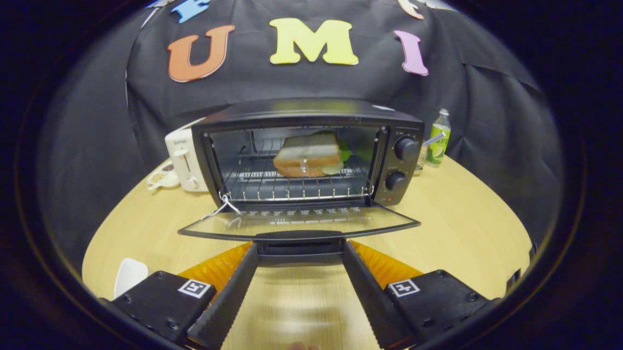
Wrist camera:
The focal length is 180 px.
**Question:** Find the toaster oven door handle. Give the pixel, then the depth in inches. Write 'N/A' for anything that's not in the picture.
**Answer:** (300,238), 5 inches

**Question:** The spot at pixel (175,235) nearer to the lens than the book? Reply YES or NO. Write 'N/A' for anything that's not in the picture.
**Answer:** N/A

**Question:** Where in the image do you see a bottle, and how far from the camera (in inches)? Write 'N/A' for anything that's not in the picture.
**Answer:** (439,139), 15 inches

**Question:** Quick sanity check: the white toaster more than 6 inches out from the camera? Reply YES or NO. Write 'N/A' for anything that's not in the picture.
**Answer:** YES.

